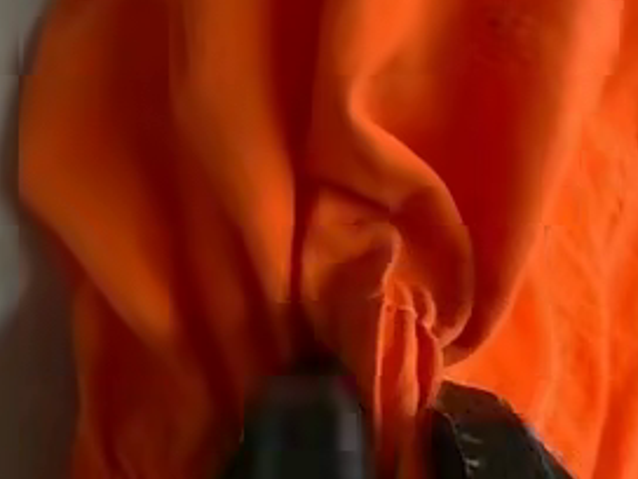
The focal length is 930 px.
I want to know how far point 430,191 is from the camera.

86 mm

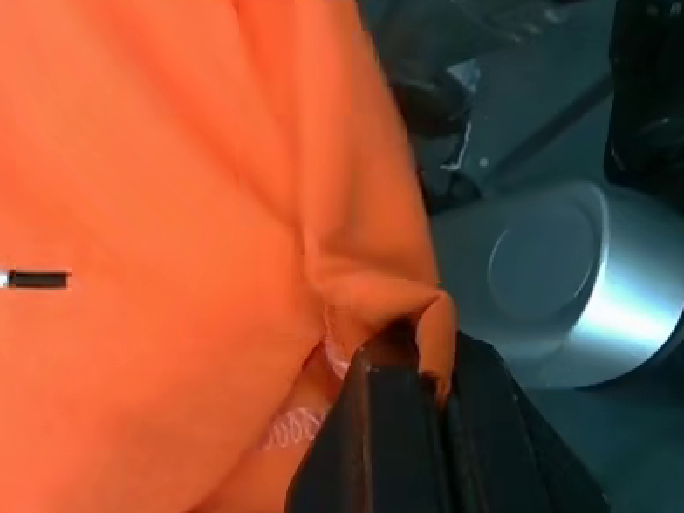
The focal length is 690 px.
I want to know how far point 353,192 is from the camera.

96 mm

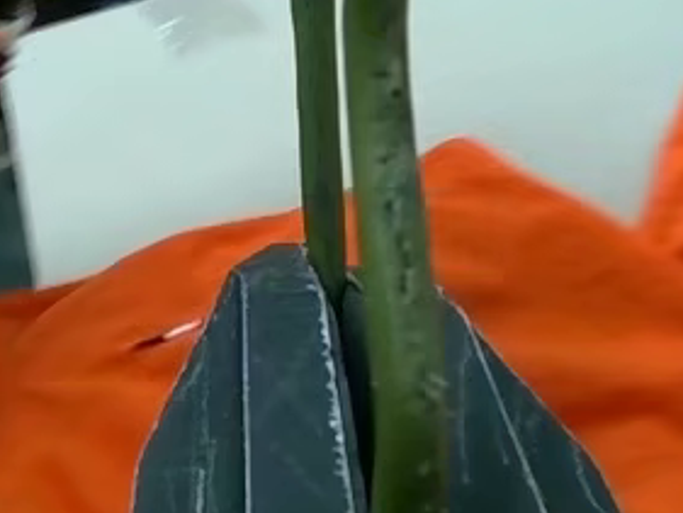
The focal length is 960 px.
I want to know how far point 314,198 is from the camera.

84 mm

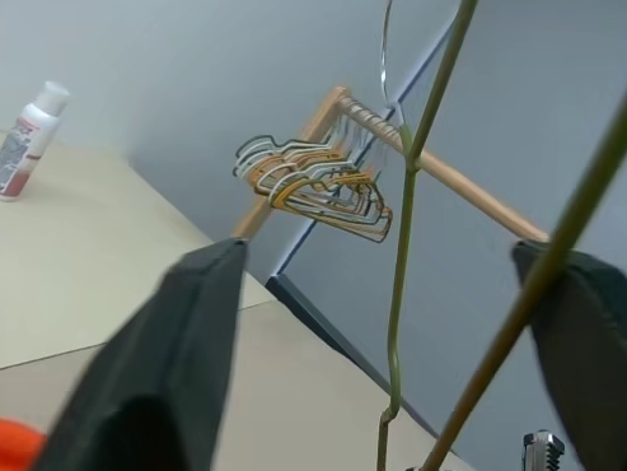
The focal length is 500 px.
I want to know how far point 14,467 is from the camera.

280 mm

